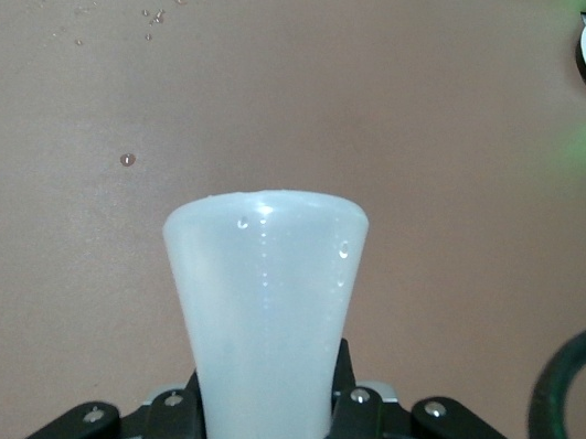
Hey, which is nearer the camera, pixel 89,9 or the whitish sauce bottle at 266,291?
The whitish sauce bottle at 266,291 is nearer.
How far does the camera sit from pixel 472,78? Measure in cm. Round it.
47 cm from the camera.
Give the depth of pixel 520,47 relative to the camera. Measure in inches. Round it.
Close to 20 in.
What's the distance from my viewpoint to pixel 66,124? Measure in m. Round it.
0.34 m or so.
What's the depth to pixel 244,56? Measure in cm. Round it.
Around 40 cm.
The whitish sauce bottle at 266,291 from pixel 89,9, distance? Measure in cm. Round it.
Approximately 37 cm.
